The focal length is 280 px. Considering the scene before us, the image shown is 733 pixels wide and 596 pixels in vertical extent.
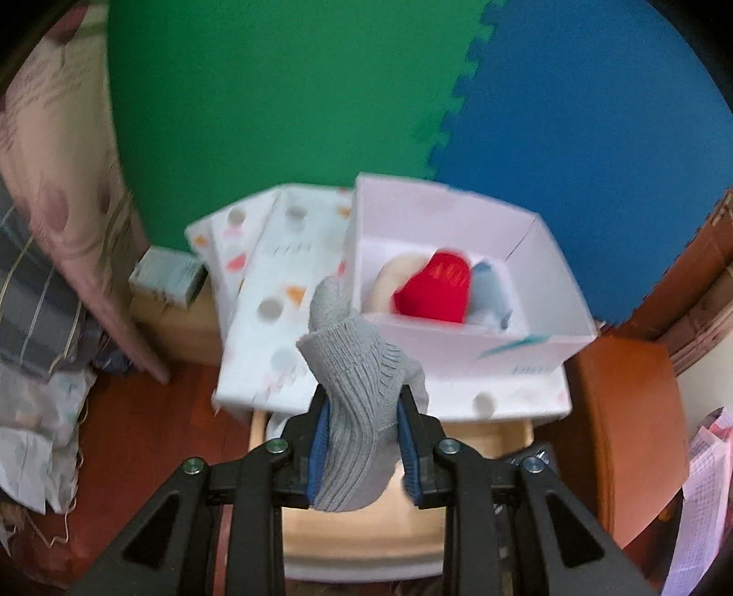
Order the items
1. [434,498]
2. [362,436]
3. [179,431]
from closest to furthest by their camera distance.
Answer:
1. [434,498]
2. [362,436]
3. [179,431]

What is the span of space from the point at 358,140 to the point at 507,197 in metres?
0.325

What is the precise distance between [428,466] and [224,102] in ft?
1.828

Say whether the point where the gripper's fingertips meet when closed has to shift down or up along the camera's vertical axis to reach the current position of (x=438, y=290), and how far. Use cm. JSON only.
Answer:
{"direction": "up", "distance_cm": 5.8}

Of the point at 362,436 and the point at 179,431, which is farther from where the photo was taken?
the point at 179,431

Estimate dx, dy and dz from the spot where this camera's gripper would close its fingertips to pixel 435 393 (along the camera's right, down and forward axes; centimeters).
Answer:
(8.5, 5.4, 17.9)

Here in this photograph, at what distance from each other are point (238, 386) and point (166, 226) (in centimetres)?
52.2

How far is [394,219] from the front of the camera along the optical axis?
1.320ft

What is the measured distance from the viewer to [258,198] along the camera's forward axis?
0.444m

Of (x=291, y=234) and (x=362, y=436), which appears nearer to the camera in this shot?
(x=362, y=436)

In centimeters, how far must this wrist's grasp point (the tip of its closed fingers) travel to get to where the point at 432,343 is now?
13.3

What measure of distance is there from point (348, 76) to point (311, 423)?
483 mm

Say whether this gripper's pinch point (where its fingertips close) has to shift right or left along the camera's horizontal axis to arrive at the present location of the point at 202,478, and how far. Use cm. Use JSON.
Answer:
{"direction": "left", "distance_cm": 4.4}

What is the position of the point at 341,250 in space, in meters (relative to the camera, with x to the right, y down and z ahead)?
(-0.031, -0.096, 0.406)

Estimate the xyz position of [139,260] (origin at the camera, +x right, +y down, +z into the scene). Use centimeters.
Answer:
(-55.8, -13.8, 53.6)

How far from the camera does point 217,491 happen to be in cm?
6.2

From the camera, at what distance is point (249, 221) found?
442 mm

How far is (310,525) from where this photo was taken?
0.316m

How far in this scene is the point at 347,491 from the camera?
0.323 ft

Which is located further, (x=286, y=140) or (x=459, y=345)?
(x=286, y=140)

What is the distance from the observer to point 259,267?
14.23 inches

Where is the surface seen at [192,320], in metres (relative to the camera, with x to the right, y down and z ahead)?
(-0.378, 0.010, 0.546)

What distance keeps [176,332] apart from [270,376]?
43.0cm

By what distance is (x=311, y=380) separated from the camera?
11.66 inches

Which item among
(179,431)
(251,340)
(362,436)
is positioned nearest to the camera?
(362,436)

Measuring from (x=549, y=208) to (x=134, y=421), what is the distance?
3.972ft

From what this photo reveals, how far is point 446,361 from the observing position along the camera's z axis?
0.922 feet
